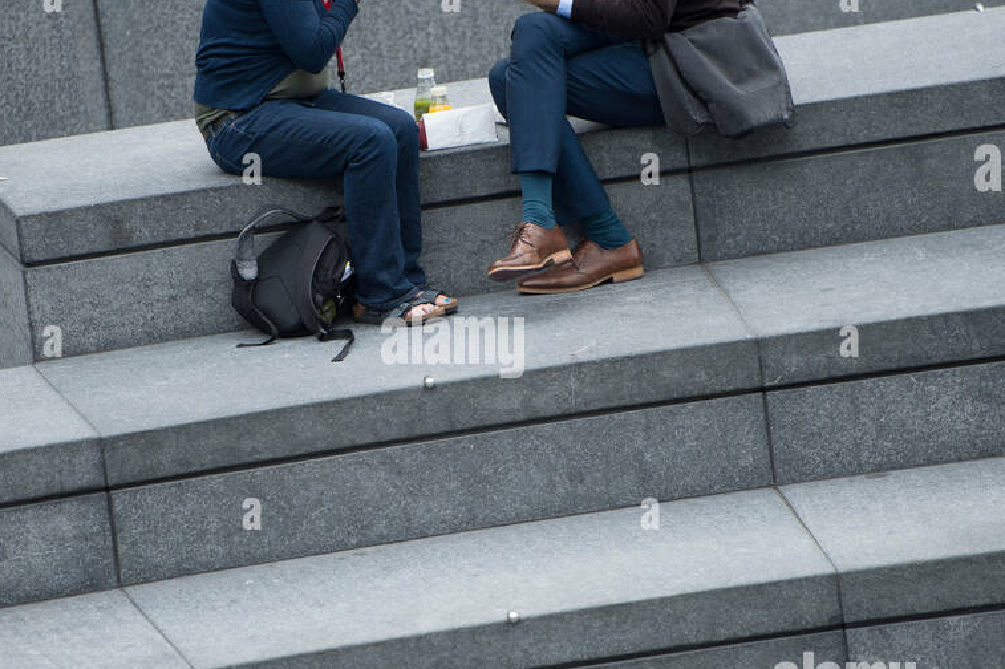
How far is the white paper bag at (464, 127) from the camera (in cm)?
1300.8
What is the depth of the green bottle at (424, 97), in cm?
1335.9
